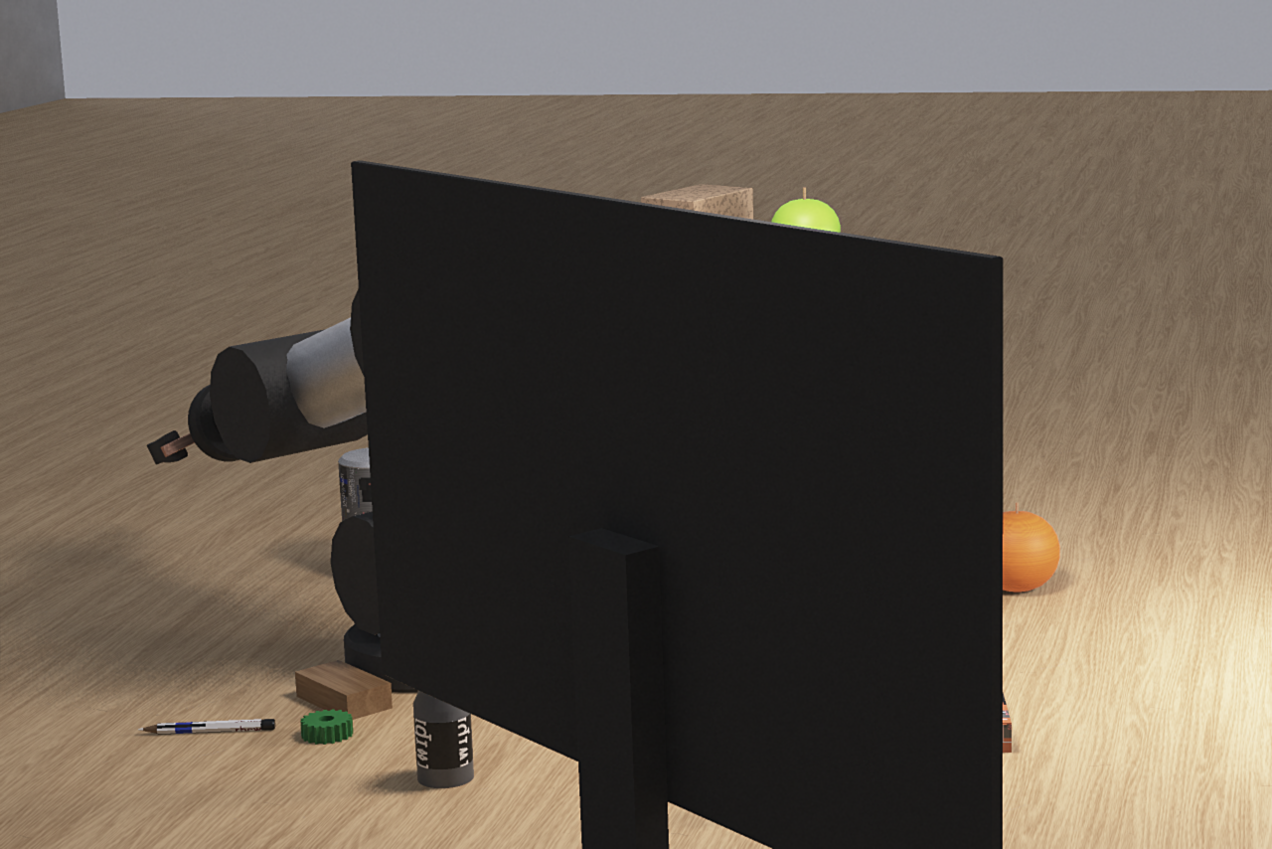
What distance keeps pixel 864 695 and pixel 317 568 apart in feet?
3.801

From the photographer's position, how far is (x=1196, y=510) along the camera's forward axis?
247.1cm

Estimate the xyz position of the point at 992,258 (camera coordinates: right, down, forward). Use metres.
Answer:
(0.172, -0.080, 1.177)

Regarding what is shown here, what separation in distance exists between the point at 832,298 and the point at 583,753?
1.189 ft

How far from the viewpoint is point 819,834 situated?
1356 millimetres

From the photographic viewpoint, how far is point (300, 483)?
2698 mm

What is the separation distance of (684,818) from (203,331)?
1.995 m

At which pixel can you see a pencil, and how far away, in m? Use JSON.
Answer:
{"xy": [211, 727], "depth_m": 1.941}

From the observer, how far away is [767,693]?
1.370 meters

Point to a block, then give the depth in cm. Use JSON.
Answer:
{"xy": [344, 689], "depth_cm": 196.9}

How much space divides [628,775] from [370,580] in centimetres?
61.7

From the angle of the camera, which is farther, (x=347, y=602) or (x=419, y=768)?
(x=347, y=602)

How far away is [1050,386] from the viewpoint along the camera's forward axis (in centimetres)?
303.9

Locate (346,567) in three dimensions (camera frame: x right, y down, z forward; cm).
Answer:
(-24.3, 12.0, 204.4)

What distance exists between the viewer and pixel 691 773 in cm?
144.0

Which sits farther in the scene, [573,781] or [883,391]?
[573,781]

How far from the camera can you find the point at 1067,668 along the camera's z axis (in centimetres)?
202.3

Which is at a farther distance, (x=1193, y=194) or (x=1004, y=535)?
(x=1193, y=194)

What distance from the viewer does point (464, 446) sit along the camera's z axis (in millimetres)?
1573
